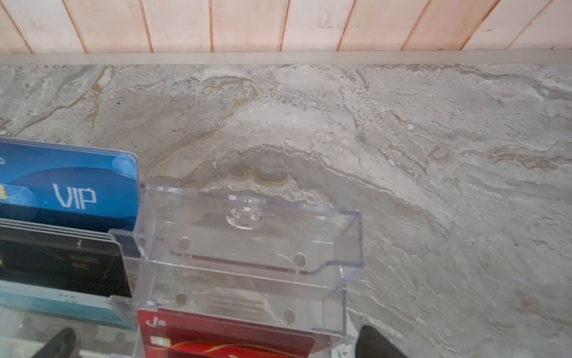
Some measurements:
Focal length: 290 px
- Can you measure point [313, 114] to point [102, 201]? In millimetres, please.
- 206 mm
- Distance of point [149, 66] from the lens? In millimetres, please.
- 275 mm
- So which is further, point [102, 201] or point [459, 293]?
- point [459, 293]
- does point [253, 154] exceed 600 mm in distance from the camera
(yes/no)
- no
